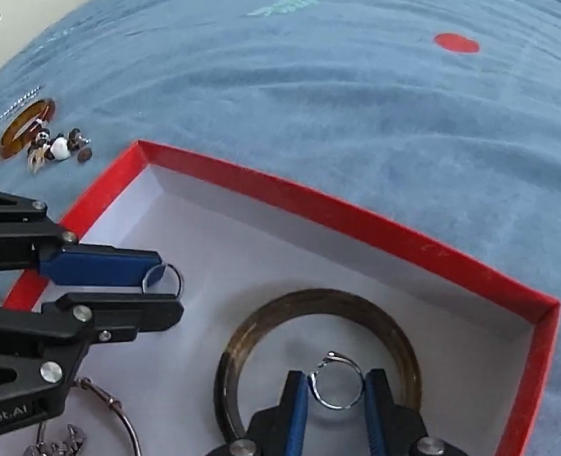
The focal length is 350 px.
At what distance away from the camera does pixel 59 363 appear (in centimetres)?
8.4

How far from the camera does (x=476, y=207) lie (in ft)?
0.503

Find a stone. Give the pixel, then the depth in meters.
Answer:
[332, 355], 0.121 meters

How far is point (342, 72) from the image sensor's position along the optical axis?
0.785 ft

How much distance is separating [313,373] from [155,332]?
0.232 feet

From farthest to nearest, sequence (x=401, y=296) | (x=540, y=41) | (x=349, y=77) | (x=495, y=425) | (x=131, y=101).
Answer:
(x=540, y=41), (x=131, y=101), (x=349, y=77), (x=401, y=296), (x=495, y=425)

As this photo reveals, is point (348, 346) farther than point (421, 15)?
No

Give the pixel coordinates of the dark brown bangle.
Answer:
(255,327)

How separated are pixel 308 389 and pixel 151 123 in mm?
197

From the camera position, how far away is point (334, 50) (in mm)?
265

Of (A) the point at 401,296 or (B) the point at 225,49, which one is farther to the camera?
(B) the point at 225,49

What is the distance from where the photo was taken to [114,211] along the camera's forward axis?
0.172 m

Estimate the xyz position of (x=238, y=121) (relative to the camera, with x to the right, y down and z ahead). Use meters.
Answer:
(-0.028, -0.067, 0.215)

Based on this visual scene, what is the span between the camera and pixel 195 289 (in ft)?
0.492

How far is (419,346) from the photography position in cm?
11.5

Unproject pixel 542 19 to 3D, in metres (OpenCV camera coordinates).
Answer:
(0.374, -0.353, 0.363)

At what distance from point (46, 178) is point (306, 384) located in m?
0.230

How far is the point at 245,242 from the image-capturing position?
0.158 m

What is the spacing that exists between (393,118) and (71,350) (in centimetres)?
20.0
